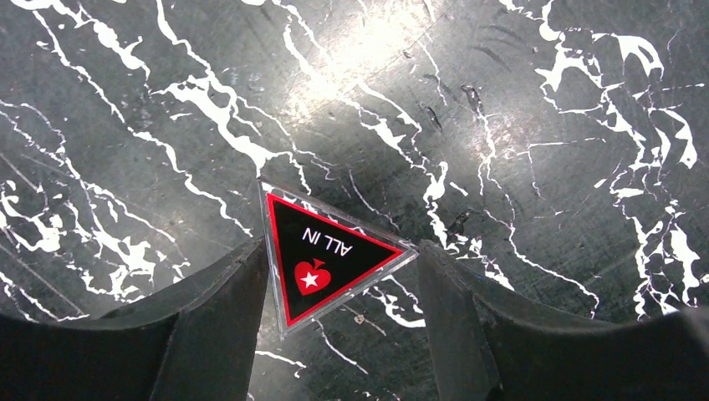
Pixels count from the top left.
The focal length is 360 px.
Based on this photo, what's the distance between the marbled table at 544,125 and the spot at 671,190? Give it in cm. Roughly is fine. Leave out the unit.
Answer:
8
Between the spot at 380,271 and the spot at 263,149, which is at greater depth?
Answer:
spot at 263,149
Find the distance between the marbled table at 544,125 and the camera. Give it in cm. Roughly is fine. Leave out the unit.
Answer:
18
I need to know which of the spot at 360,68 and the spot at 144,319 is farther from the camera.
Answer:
spot at 360,68
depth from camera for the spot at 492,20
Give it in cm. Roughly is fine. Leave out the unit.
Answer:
17
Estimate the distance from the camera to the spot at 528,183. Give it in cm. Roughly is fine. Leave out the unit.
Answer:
19
